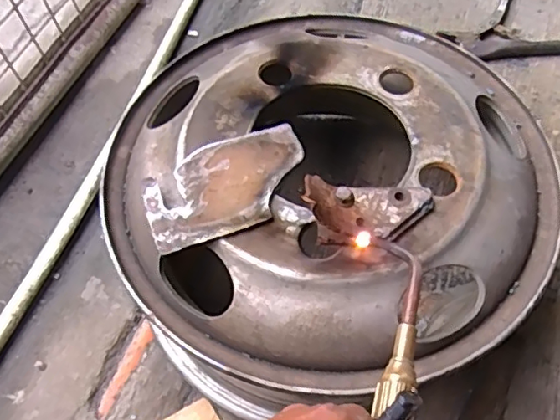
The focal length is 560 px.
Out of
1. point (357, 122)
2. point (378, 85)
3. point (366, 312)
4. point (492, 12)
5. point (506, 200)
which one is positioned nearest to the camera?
point (366, 312)

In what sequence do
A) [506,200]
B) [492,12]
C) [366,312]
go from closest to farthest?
[366,312] < [506,200] < [492,12]

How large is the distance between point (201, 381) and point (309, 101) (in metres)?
0.425

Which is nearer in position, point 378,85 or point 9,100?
point 378,85

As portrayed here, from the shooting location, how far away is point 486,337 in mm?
457

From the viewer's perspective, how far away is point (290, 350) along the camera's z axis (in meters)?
0.448

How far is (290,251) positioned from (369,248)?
6.4 centimetres

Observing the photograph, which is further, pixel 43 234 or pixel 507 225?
pixel 43 234

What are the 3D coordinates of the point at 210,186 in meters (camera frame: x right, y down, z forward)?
(-0.061, -0.021, 0.492)

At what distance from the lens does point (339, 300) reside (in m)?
0.447

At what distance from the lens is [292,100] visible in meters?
0.814

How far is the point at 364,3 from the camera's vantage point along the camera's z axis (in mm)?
951

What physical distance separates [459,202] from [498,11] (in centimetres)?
56.4

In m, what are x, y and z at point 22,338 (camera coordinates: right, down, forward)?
(-0.304, 0.151, 0.664)

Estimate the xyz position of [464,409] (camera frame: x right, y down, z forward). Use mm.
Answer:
(194, 210, 593)

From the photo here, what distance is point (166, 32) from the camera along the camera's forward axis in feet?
3.051

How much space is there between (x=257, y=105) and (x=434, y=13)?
1.695ft

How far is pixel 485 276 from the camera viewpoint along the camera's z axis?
1.534 ft

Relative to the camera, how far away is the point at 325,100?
0.819 m

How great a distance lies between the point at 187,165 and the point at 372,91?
0.650ft

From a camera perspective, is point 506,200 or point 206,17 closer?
point 506,200

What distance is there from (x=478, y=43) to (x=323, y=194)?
546 mm

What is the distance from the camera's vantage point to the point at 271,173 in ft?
1.628
